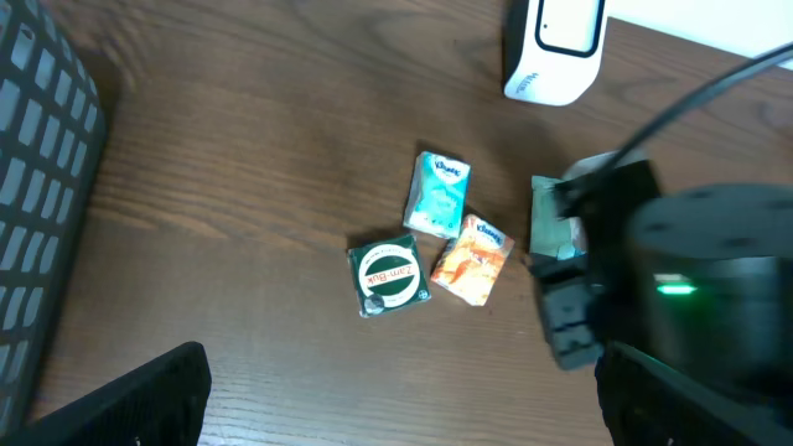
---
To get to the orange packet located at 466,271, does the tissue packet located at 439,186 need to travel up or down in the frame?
down
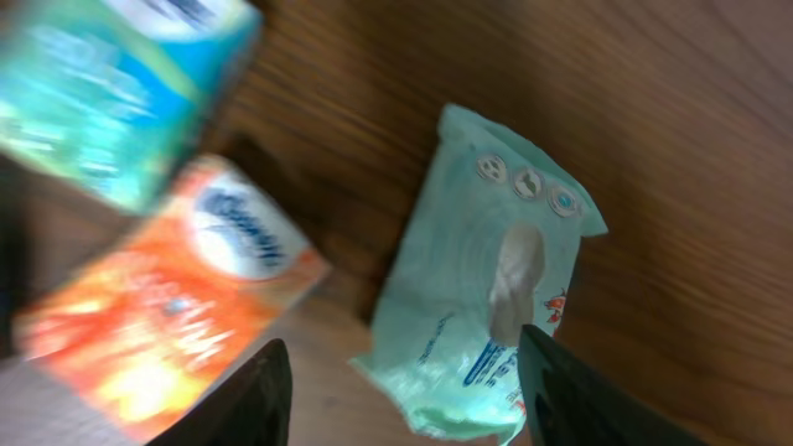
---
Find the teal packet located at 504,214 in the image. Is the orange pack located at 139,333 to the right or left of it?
left
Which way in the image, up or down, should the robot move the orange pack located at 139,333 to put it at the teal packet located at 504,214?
up
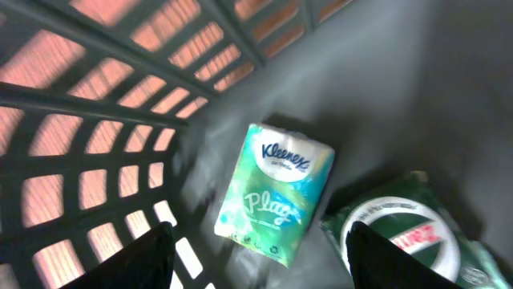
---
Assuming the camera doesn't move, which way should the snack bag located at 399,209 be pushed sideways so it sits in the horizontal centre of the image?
left
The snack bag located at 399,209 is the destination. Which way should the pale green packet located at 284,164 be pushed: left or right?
right
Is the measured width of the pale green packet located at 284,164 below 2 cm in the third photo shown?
nope
